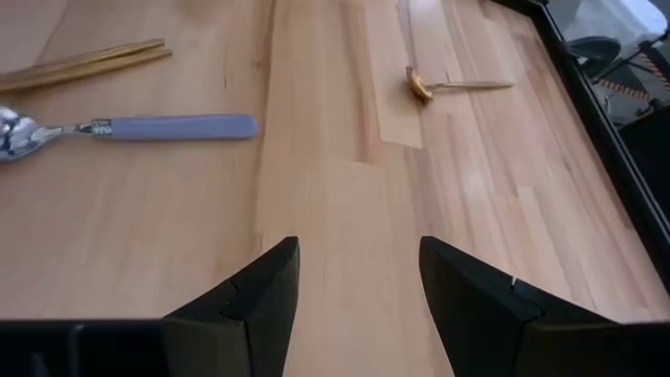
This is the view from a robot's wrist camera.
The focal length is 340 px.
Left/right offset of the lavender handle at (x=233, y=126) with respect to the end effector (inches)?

3.0 inches left.

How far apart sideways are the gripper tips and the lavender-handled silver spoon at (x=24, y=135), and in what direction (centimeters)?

17.1 centimeters left.

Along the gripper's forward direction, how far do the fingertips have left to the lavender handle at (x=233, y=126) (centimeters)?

12.7 centimeters.

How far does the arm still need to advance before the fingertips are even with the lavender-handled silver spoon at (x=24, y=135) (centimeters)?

7.7 centimeters.

